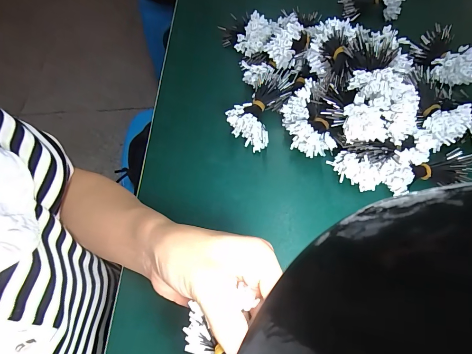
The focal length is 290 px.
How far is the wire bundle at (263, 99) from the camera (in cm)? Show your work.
Endpoints: (293, 74), (235, 137)
Actual size ~ 10.4 cm
Apparent size = sqrt((293 - 235)**2 + (137 - 74)**2) = 86 px
Distance = focal length * actual size / apparent size = 290 * 10.4 / 86 = 35.1 cm
